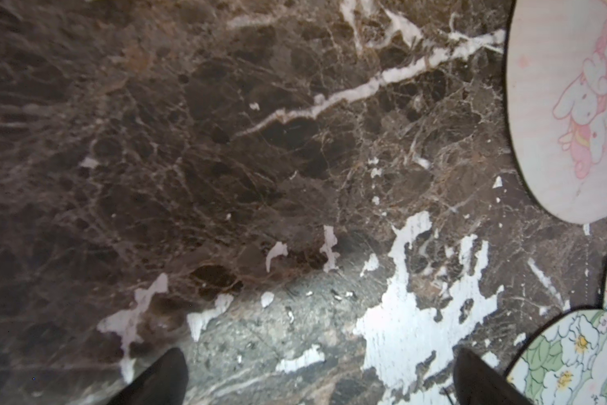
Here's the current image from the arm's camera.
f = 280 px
<question>left or right of the jaws: the moon-print coaster at <601, 18></question>
<answer>right</answer>
<question>how much further forward from the fingertips to the moon-print coaster at <601, 18></question>
<answer>13.0 cm</answer>
